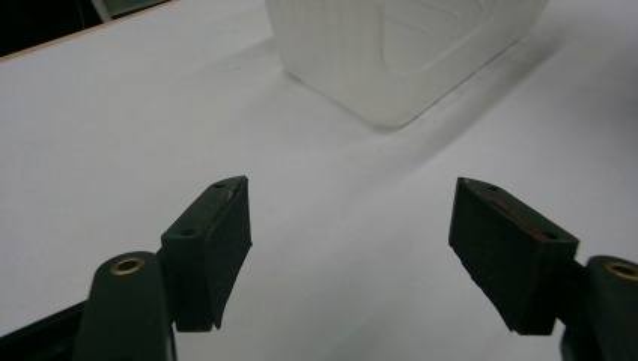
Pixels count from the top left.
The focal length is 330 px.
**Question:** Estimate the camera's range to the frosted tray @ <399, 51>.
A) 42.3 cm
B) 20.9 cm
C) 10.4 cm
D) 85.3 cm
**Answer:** B

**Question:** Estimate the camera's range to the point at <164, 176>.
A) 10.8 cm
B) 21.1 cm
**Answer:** B

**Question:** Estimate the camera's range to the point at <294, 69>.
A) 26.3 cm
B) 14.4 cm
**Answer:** A

